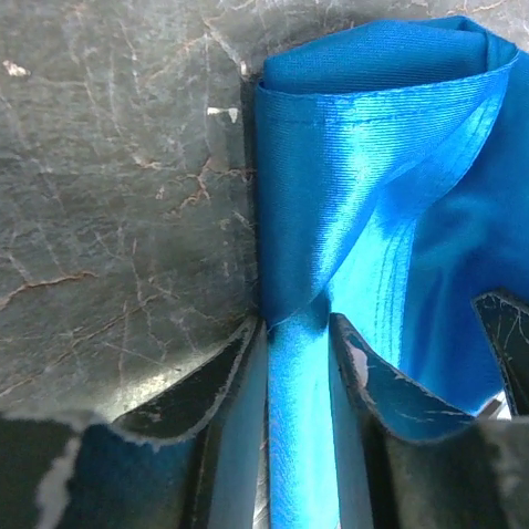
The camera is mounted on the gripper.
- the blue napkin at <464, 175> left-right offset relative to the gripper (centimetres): right 6.3
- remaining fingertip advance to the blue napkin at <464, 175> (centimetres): 5.8
